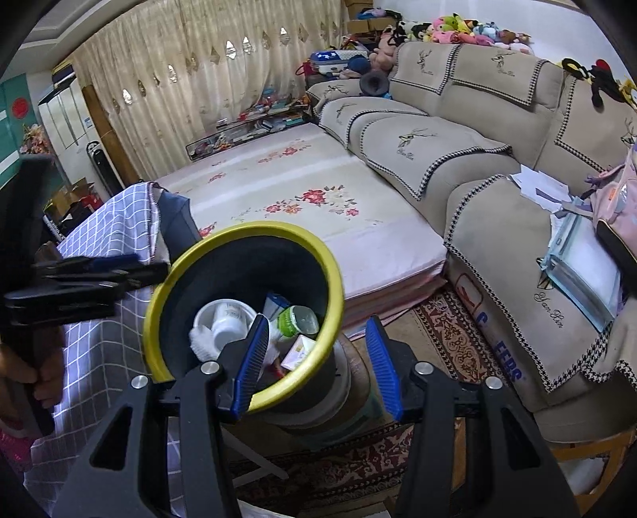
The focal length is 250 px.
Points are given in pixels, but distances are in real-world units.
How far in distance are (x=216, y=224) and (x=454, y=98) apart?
1.520 metres

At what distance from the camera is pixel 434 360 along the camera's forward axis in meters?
0.738

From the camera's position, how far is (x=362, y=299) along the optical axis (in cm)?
77.3

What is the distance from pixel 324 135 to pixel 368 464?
6.770ft

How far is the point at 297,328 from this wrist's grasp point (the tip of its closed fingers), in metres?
0.217

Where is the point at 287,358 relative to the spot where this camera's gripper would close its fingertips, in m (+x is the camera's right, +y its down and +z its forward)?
(-0.034, 0.076, 0.138)

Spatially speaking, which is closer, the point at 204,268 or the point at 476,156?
the point at 204,268

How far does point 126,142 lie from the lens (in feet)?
6.167

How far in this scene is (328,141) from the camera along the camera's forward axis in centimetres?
167.8

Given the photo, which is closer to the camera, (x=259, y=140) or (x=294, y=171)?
(x=294, y=171)

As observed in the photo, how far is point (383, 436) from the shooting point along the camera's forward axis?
0.606m

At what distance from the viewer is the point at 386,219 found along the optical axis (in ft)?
3.183

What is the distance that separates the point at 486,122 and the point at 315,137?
130.9cm

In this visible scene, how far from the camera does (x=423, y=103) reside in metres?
1.262

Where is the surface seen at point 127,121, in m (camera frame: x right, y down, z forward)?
(-2.060, -1.515, 1.733)

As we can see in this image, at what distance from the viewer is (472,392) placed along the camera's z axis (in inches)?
2.50

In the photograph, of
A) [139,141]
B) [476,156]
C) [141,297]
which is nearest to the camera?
[141,297]

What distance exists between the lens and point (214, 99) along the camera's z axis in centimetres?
204.0

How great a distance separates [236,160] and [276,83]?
1165 mm

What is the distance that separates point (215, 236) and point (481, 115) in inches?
52.34

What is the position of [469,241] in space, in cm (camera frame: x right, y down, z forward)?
(45.0, -5.8, 62.1)

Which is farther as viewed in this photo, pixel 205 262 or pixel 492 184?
pixel 492 184

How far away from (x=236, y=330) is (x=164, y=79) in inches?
110.32

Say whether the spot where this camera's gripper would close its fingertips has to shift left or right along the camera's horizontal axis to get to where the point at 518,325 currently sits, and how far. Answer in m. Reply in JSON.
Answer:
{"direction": "right", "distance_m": 0.527}

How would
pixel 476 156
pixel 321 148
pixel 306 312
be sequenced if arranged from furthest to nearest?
pixel 321 148 → pixel 476 156 → pixel 306 312

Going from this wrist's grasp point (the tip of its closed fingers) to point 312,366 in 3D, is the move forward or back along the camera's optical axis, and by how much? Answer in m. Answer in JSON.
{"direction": "forward", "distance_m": 0.045}

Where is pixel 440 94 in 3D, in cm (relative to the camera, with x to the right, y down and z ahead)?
(76.1, -102.3, 110.2)
